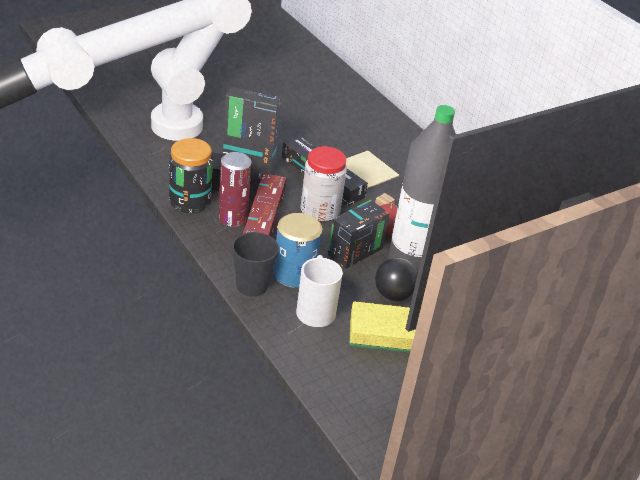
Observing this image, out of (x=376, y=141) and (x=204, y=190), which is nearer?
(x=204, y=190)

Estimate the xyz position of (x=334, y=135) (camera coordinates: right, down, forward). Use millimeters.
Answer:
(30, -219, 1973)

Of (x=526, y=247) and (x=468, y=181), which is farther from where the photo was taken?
(x=468, y=181)

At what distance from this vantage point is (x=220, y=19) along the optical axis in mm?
1772

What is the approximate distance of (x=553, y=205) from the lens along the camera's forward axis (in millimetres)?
1388

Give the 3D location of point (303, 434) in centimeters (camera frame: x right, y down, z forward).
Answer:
(-4.0, 47.6, 230.8)

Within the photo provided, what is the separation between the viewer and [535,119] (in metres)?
1.235

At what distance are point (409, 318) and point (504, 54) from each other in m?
0.754

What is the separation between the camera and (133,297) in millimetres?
2612

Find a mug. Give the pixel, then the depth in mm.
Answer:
(317, 296), 1489 mm

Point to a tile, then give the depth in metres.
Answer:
(370, 168), 1.889 metres

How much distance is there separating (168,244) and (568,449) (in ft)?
5.227

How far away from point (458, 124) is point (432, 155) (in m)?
0.595

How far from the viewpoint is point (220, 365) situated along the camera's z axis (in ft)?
8.046

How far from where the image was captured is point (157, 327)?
8.311ft

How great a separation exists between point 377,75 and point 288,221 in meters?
0.847

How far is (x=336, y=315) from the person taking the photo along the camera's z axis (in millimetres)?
1557

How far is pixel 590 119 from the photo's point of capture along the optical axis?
1.304 meters

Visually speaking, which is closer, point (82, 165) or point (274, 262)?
point (274, 262)
